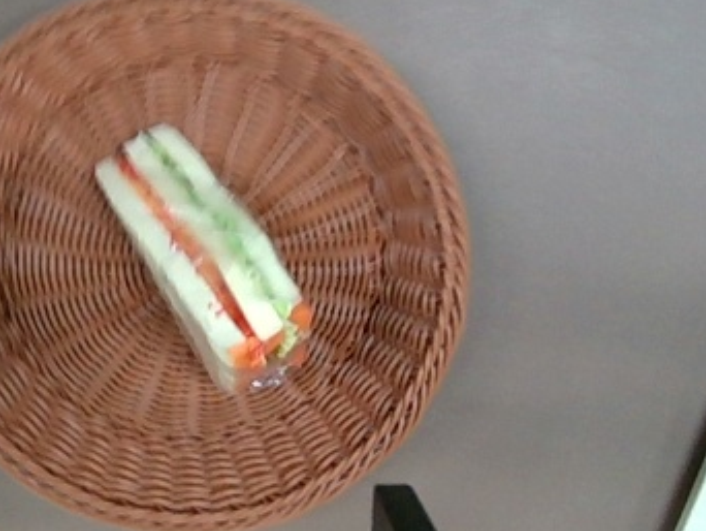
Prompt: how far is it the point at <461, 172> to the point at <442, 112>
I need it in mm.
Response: 36

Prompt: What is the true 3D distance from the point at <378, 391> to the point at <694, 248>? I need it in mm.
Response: 210

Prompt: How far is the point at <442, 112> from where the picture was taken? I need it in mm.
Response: 462

